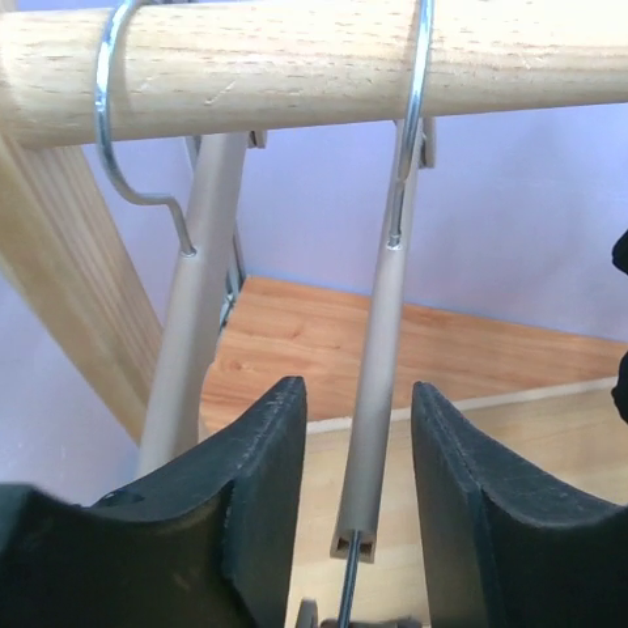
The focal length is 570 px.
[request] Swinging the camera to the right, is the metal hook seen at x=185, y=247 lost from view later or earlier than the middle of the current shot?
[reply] earlier
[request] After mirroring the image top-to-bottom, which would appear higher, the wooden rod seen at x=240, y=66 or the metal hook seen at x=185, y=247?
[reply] the metal hook
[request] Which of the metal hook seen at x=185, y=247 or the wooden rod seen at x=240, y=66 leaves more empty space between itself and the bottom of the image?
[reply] the wooden rod
